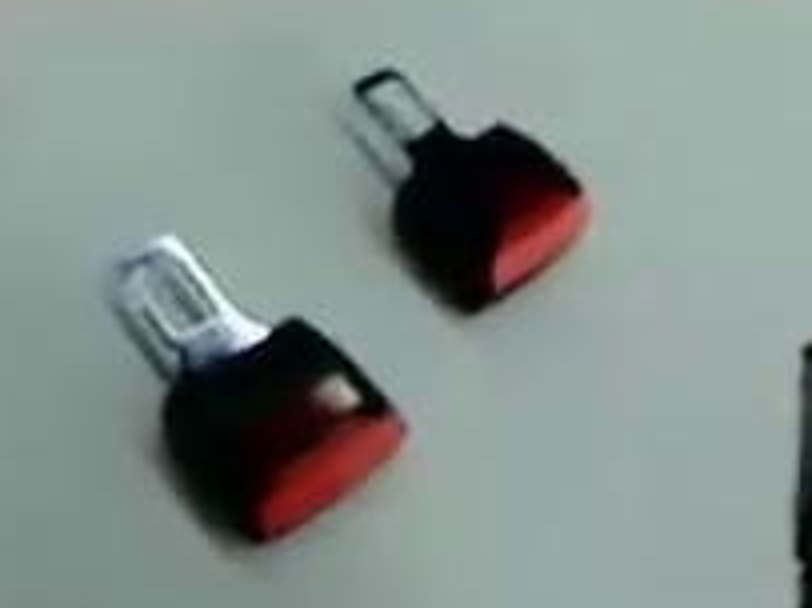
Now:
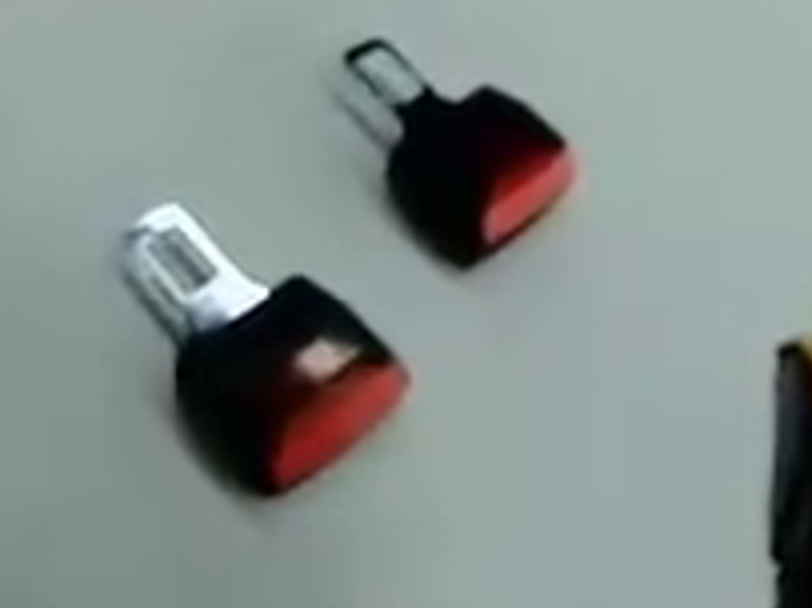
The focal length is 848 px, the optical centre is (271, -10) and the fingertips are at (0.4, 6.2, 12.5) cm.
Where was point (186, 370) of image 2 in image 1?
[176, 410]
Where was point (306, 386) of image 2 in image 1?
[318, 420]
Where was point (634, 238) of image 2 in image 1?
[648, 280]
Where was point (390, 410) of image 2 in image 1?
[386, 459]
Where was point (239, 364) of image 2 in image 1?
[235, 405]
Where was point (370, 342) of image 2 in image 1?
[367, 390]
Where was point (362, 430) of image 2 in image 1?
[356, 479]
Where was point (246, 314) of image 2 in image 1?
[242, 353]
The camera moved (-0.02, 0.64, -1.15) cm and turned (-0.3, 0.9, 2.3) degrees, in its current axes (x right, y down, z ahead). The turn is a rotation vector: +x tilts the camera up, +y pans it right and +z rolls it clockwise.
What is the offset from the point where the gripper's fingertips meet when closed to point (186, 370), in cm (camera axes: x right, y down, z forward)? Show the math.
In image 1: (176, 410)
Lens distortion: too large to triangulate
Estimated depth ≈ 21.2 cm
Right of the camera ≈ -2.3 cm
Down from the camera ≈ 10.3 cm
From the fingertips = (right, down, depth) − fingertips = (-2.3, 10.3, 21.2) − (0.4, 6.2, 12.5) = (-2.7, 4.1, 8.7) cm
Between the fingers? no
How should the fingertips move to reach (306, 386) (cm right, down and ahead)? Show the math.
In image 1: (318, 420)
Lens distortion: too large to triangulate
Estimated depth ≈ 19.9 cm
Right of the camera ≈ 0.9 cm
Down from the camera ≈ 10.1 cm
From the fingertips = (right, down, depth) − fingertips = (0.9, 10.1, 19.9) − (0.4, 6.2, 12.5) = (0.5, 3.9, 7.4) cm
Between the fingers? no
